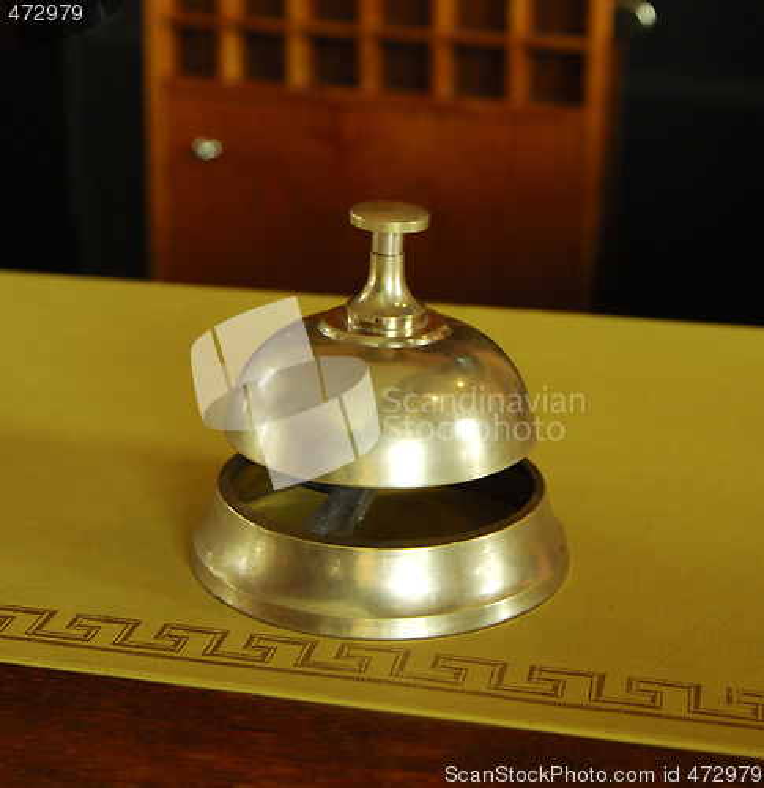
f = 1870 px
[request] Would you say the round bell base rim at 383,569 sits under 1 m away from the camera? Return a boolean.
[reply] True
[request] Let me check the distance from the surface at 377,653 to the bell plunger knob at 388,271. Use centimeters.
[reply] Approximately 9.8 cm.
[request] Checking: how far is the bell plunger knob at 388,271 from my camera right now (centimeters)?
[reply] Approximately 48.3 cm.
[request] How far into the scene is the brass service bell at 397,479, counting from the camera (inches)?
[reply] Approximately 18.0 in.
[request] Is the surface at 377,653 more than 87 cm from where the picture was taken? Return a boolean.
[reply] False
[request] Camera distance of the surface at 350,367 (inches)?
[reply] Approximately 18.4 in.
